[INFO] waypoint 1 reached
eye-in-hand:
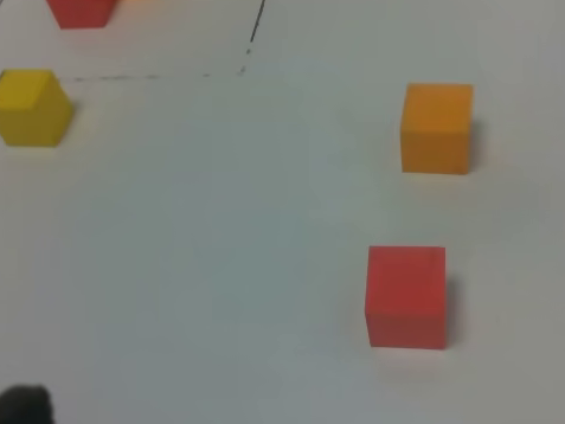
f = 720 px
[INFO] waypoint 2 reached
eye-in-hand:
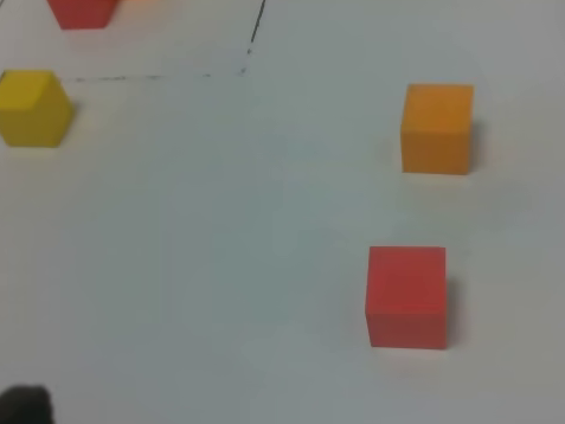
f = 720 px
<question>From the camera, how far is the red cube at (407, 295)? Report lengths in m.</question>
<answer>0.364 m</answer>
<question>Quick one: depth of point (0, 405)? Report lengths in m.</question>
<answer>0.107 m</answer>
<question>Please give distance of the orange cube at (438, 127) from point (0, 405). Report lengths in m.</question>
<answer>0.358 m</answer>
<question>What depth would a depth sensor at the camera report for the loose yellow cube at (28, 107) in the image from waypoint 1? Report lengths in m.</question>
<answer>0.503 m</answer>
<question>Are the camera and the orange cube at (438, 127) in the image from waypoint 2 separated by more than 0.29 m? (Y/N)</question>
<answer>Y</answer>
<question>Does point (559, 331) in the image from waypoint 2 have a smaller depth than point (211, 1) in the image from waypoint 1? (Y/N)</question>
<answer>Y</answer>
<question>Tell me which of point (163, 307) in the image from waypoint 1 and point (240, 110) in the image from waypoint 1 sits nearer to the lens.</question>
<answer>point (163, 307) in the image from waypoint 1</answer>
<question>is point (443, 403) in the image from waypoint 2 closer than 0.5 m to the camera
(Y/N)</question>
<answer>Y</answer>
